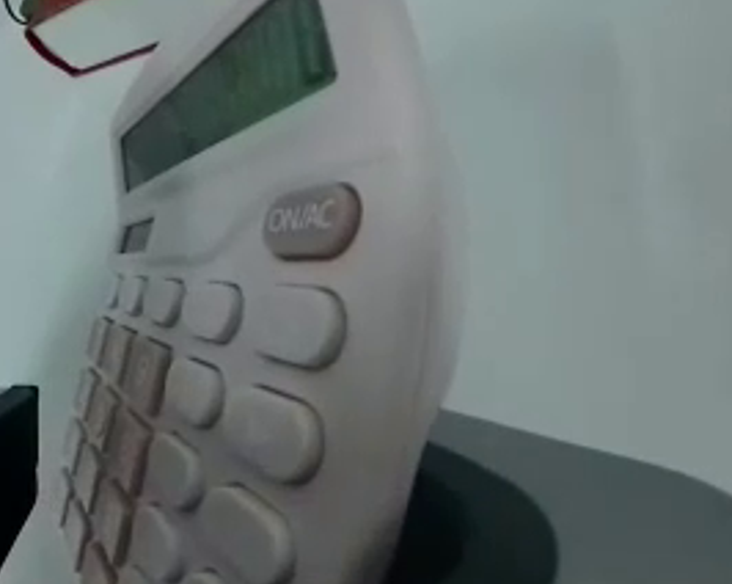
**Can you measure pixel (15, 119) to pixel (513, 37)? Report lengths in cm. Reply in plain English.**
Estimated: 32.9cm.

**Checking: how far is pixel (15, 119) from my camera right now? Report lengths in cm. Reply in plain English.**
Estimated at 21.6cm.

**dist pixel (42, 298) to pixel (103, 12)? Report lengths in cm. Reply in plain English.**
They're about 16.3cm apart.

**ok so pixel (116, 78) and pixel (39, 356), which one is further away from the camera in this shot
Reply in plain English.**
It's pixel (116, 78).

